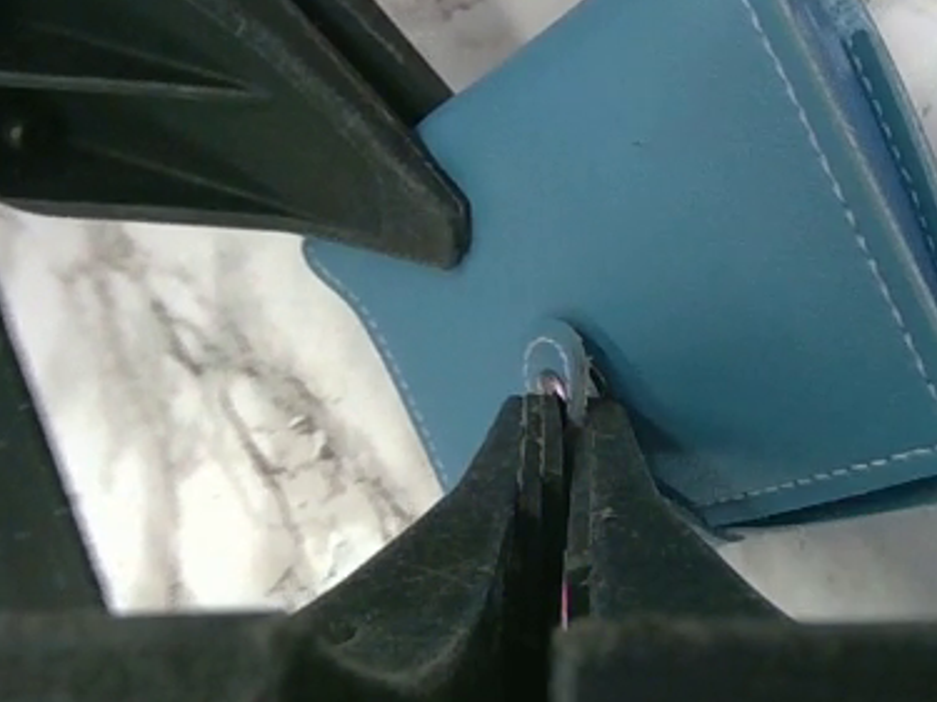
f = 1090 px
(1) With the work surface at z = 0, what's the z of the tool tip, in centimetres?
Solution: 5.5 centimetres
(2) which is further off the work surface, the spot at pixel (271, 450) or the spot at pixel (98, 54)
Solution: The spot at pixel (98, 54)
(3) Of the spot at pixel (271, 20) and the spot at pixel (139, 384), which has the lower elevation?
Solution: The spot at pixel (139, 384)
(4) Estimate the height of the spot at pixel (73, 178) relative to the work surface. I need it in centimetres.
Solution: 8.4 centimetres
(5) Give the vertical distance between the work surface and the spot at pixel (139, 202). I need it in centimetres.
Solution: 7.8 centimetres
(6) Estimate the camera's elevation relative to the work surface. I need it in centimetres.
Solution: 17.6 centimetres
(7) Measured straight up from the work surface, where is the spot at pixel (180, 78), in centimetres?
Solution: 8.2 centimetres
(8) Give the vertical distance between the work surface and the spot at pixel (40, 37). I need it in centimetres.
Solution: 9.4 centimetres
